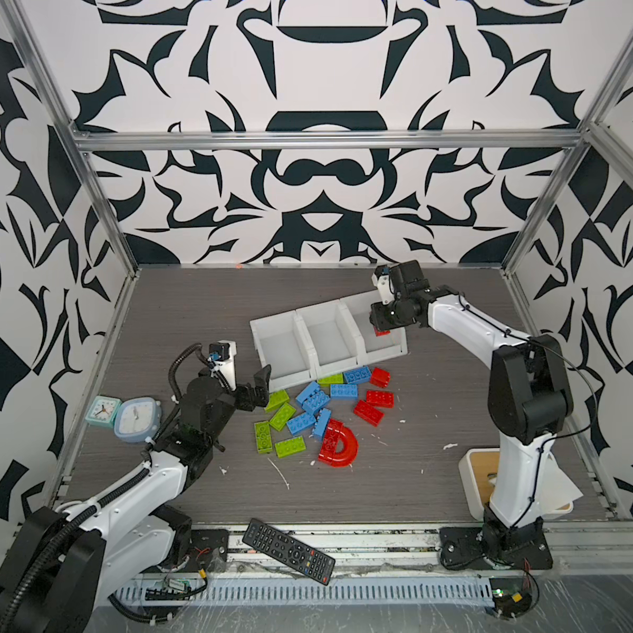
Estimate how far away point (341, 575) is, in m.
0.73
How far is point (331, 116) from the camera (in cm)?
93.0
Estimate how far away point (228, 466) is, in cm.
86.3
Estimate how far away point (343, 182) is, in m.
1.08
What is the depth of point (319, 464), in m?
0.86
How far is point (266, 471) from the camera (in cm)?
85.3
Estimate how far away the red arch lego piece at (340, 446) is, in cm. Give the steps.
Opposite edges: (334, 466), (345, 426)
Real span ≈ 9.0 cm
Apparent span = sqrt((345 - 334)^2 + (466 - 426)^2) = 41 px
Focal length ≈ 400 px
Depth = focal length * real span / apparent span = 400 * 9.0 / 41 = 87.8 cm
